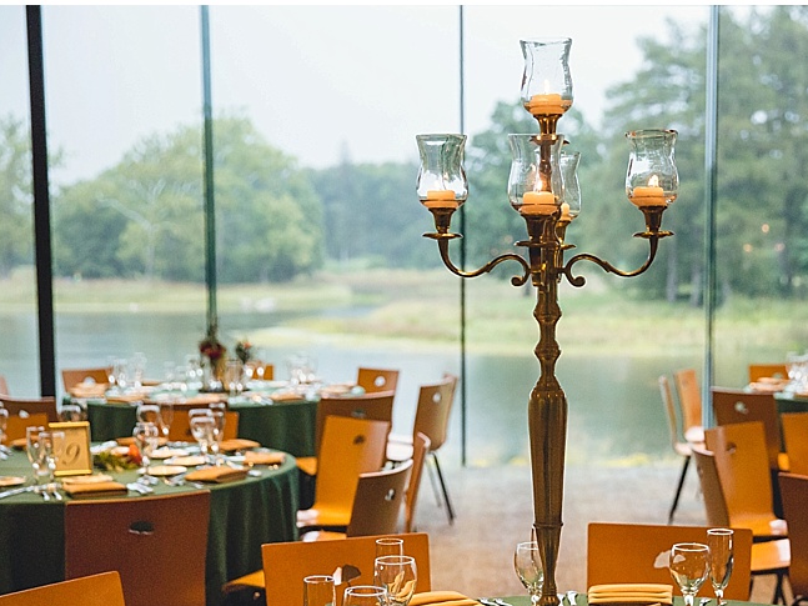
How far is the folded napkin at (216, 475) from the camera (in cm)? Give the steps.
Edge pixels: (184, 475), (248, 473)
True span: about 25.2 cm
Span in pixels = sqrt((248 - 184)^2 + (475 - 473)^2) = 64 px
Focal length: about 1220 px
Depth = focal length * true span / span in pixels = 1220 * 25.2 / 64 = 480.4 cm
